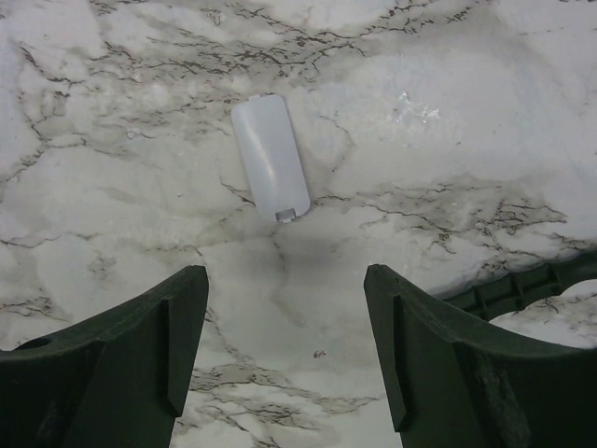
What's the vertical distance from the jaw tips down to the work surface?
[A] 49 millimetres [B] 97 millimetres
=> A
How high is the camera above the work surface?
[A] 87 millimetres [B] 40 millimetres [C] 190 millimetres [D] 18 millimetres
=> C
